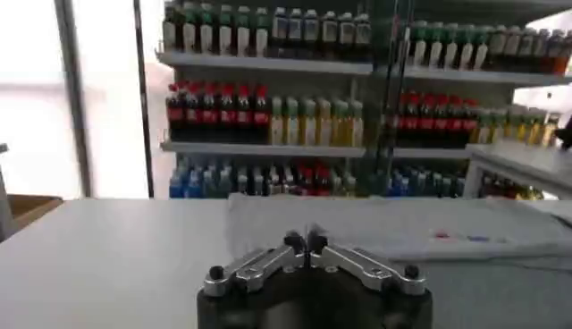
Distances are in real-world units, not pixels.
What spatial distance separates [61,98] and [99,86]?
24.9 cm

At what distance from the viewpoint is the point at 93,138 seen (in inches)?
72.68

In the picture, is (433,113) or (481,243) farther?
(433,113)

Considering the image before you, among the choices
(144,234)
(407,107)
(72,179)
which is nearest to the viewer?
(144,234)

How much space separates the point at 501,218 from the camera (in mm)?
501

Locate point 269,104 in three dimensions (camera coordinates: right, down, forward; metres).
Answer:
(-0.075, -0.278, 1.279)

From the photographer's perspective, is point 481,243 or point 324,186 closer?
point 481,243

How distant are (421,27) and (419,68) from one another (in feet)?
0.57

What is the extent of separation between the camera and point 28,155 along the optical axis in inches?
72.78

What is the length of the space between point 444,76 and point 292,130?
0.72 m

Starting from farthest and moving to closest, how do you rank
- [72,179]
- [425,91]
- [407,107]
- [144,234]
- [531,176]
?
[72,179]
[425,91]
[407,107]
[531,176]
[144,234]

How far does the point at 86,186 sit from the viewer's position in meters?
1.89

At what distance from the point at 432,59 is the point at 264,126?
803mm

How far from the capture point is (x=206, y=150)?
1246 millimetres

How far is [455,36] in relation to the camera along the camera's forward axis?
1296mm

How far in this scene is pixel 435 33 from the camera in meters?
1.28

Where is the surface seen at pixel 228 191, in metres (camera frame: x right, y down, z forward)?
(-0.260, 0.104, 1.314)

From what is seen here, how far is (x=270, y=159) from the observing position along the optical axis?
5.032 feet

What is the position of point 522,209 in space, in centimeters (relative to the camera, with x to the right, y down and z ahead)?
(44.3, 7.8, 55.0)

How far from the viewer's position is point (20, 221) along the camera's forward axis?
1508 mm

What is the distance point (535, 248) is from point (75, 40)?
86.06 inches

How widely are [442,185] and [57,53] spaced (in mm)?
2242
